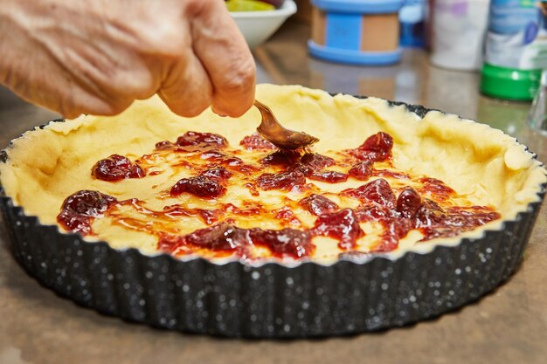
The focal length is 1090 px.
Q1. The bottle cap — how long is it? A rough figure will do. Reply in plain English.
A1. I'd say 0.04 m.

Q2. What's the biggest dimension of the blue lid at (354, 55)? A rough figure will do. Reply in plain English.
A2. About 0.08 m, I think.

